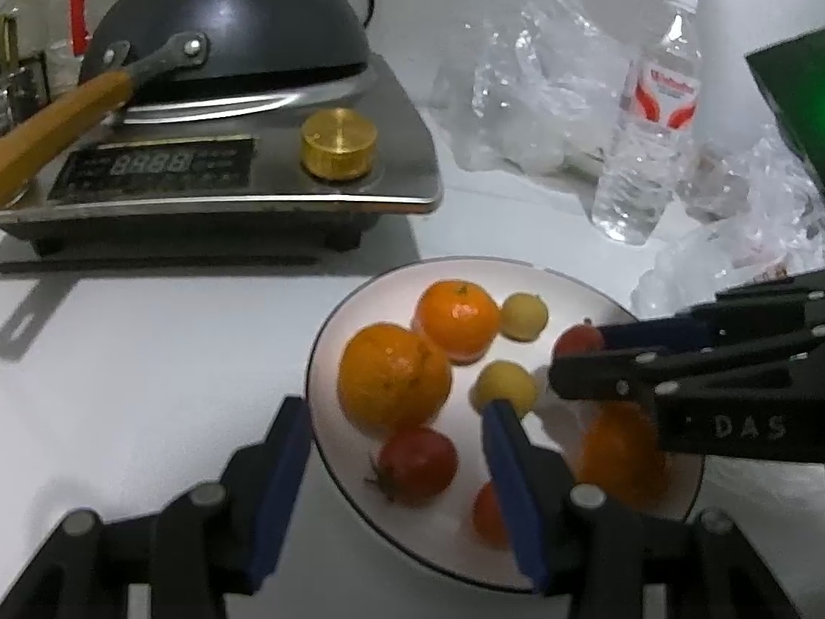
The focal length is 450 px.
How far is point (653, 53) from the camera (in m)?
0.263
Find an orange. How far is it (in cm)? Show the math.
Location: (394, 378)
Edge pixels: (340, 364), (446, 399)
Apparent size = √((446 − 340)² + (399 − 364)²) = 112 px
True size ≈ 4.2 cm
Depth = focal length × true size / apparent size = 450 × 4.2 / 112 = 16.9 cm
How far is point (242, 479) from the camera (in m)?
0.084
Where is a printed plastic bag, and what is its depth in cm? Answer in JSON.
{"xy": [528, 79], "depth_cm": 36.1}
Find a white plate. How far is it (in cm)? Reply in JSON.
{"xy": [434, 534], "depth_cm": 13.6}
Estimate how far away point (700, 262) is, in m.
0.275
